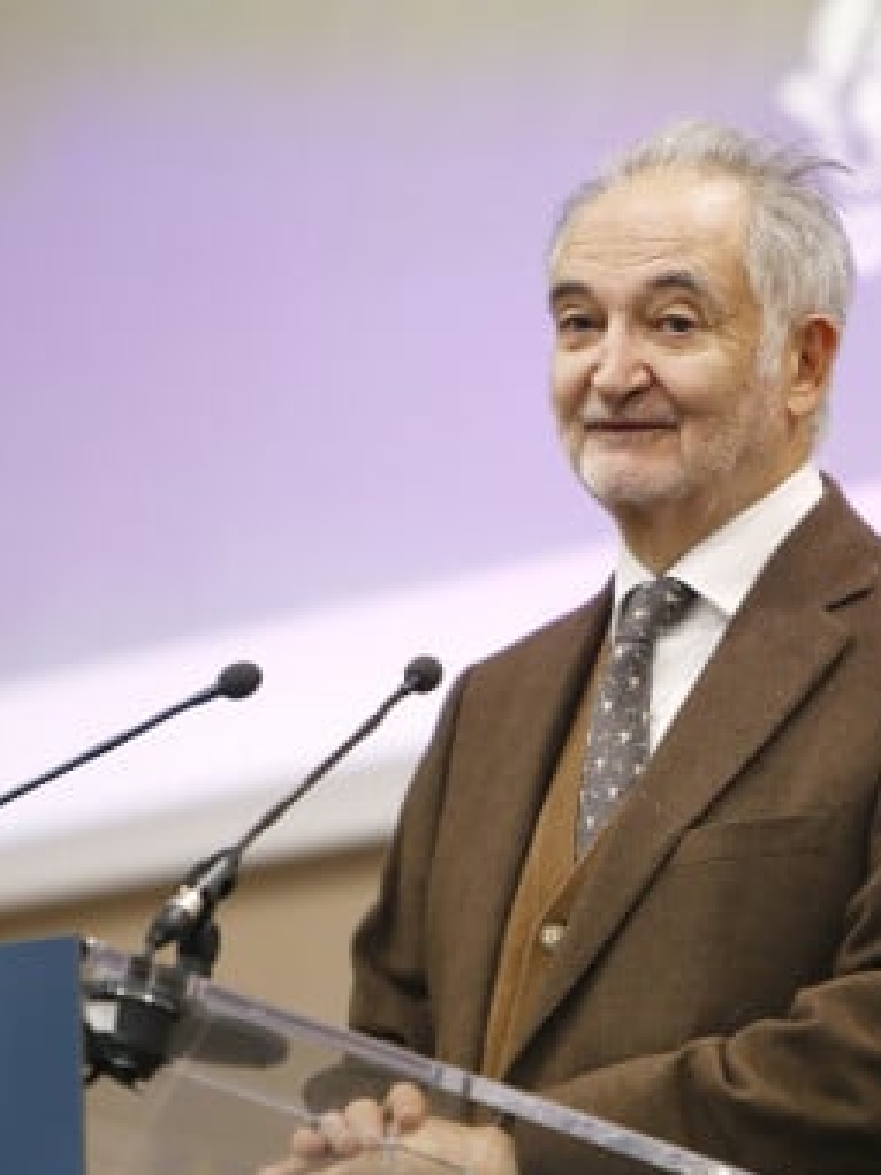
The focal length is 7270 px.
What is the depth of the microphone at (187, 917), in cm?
474.6
